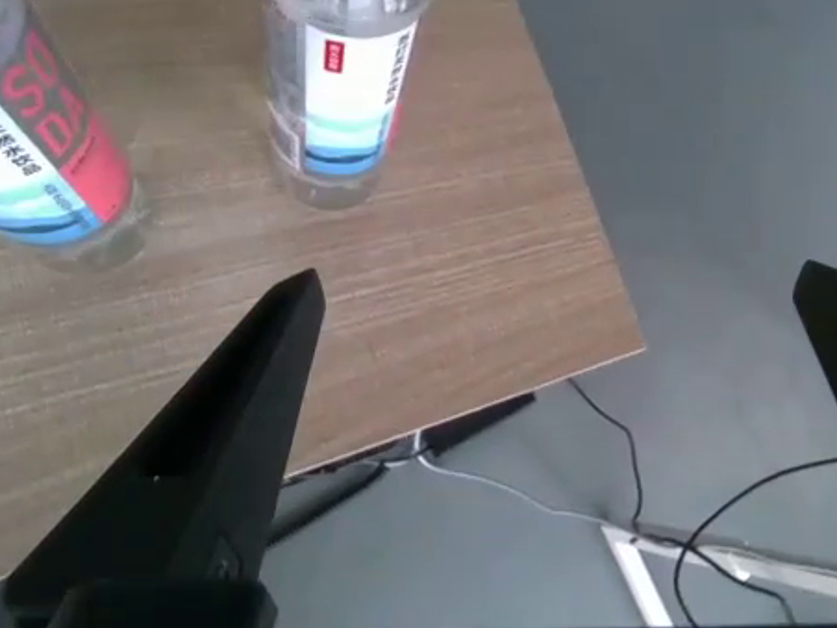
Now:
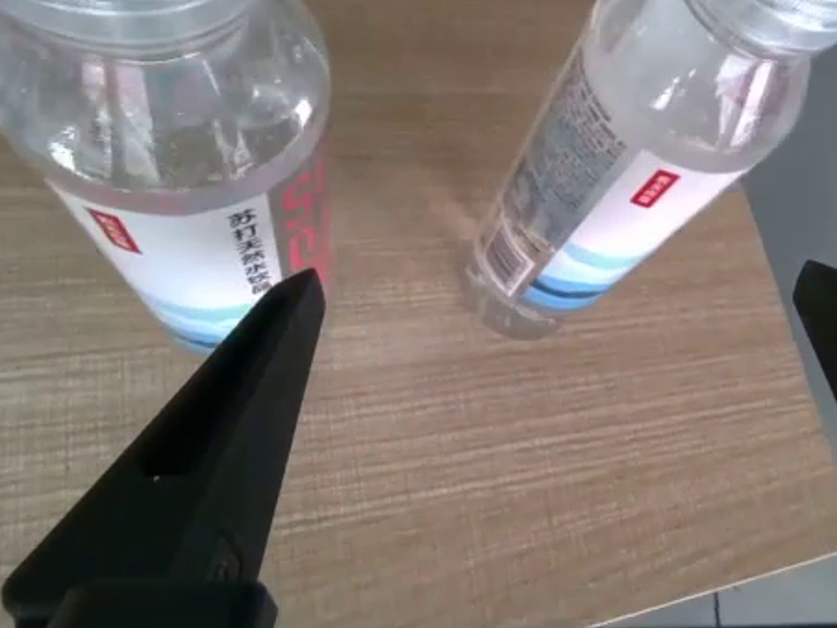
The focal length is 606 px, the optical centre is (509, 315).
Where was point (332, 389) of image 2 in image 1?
[168, 269]
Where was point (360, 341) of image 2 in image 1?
[187, 228]
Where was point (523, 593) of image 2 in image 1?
[353, 411]
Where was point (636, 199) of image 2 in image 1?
[327, 67]
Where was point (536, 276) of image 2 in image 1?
[305, 148]
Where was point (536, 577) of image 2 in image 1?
[363, 397]
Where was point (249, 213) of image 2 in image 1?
out of view
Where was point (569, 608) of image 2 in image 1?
[393, 417]
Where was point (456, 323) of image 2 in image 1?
[273, 203]
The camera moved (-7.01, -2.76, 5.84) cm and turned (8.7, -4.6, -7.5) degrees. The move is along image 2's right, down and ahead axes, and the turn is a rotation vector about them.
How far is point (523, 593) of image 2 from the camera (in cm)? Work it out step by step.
Same point in image 1: (353, 411)
Lens distortion: small
With the camera's turn undone = (353, 411) rotated by (-8.7, 4.6, 7.5) degrees = (382, 487)
Parallax in x = 382 − 523 = -141 px
Pixels from centre = 382 − 509 = -127 px
Depth = (focal length × move right − pixels from centre × move ahead) / parallax = (606 × (-7.01) − (-127) × 5.84) / (-141) = (-4248.06 − (-741.68)) / (-141) = -3506.38 / (-141) = 24.9 cm
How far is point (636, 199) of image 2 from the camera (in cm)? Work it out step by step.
Same point in image 1: (327, 67)
Lens distortion: small
With the camera's turn undone = (327, 67) rotated by (-8.7, 4.6, 7.5) degrees = (412, 155)
Parallax in x = 412 − 636 = -224 px
Pixels from centre = 412 − 509 = -97 px
Depth = (focal length × move right − pixels from centre × move ahead) / parallax = (606 × (-7.01) − (-97) × 5.84) / (-224) = (-4248.06 − (-566.48)) / (-224) = -3681.58 / (-224) = 16.4 cm
